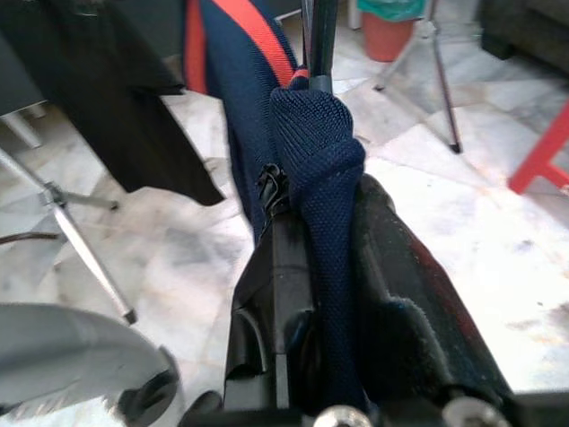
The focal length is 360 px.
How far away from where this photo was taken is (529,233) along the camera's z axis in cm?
91.3

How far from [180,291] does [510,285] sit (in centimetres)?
81.2

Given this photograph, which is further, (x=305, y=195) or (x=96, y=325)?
(x=96, y=325)

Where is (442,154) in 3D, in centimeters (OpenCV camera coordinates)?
(47.7, -17.8, 110.0)

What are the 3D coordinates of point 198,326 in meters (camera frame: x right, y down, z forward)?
(-0.212, 0.279, 0.904)

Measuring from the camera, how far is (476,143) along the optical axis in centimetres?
110.9

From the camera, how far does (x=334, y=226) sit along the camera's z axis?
0.219 ft

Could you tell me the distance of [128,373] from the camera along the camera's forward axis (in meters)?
0.43

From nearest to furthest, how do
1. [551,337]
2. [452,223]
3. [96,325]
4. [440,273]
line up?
[440,273], [96,325], [551,337], [452,223]

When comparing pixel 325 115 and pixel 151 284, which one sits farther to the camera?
pixel 151 284

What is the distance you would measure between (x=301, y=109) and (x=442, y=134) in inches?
47.40

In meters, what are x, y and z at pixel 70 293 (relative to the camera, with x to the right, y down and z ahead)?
(-0.604, 0.227, 1.026)

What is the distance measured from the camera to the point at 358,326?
2.46 inches

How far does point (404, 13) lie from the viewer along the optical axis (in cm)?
121.8

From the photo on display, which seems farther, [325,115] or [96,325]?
[96,325]

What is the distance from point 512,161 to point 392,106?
418 mm

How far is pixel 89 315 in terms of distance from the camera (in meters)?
0.38

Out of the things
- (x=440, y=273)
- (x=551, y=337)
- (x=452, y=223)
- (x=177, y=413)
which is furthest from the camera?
(x=452, y=223)

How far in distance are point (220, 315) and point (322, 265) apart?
2.942 ft

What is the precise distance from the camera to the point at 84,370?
0.36 metres

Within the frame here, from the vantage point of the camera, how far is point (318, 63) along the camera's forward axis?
3.65 inches

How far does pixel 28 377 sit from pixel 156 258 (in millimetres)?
752

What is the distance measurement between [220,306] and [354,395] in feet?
2.97
